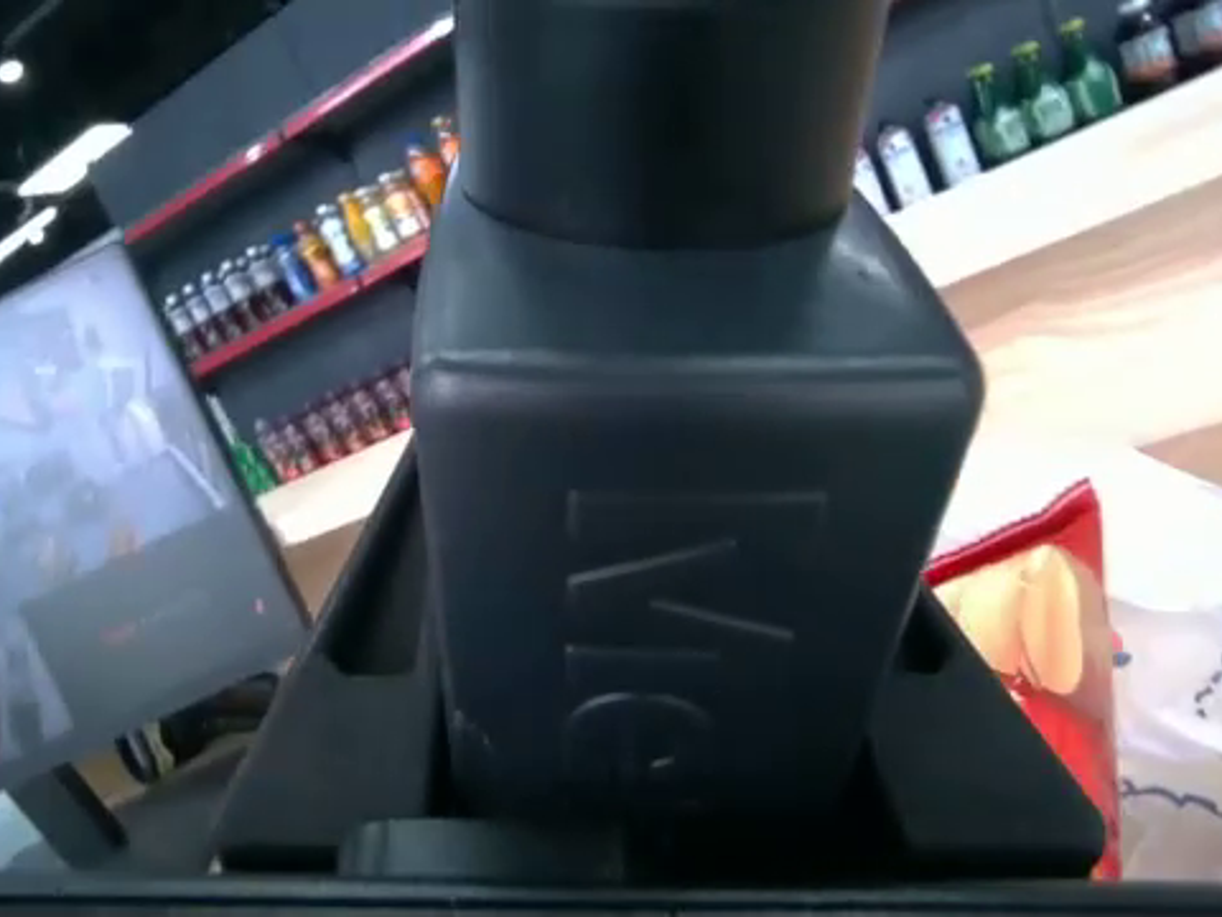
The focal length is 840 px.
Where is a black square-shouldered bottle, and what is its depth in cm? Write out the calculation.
Position in the image: (696, 360)
Edge pixels: (416, 412), (978, 412)
Size in pixels = 978 - 416 = 562 px
Real size ≈ 3.3 cm
Distance from the camera = focal length * real size / size in pixels = 840 * 3.3 / 562 = 4.9 cm
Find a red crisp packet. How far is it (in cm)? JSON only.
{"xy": [1019, 584], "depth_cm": 20.5}
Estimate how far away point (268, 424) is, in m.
1.949
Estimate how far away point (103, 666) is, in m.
0.509
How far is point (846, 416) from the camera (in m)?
0.049
